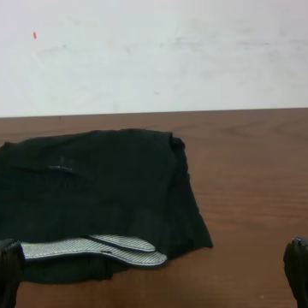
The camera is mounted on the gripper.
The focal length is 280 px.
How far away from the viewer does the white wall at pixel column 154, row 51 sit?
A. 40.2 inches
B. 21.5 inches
B

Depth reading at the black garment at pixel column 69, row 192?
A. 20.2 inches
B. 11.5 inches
B

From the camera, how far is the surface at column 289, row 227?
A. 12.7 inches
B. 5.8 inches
A

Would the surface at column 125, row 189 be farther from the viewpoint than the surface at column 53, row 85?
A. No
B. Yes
A

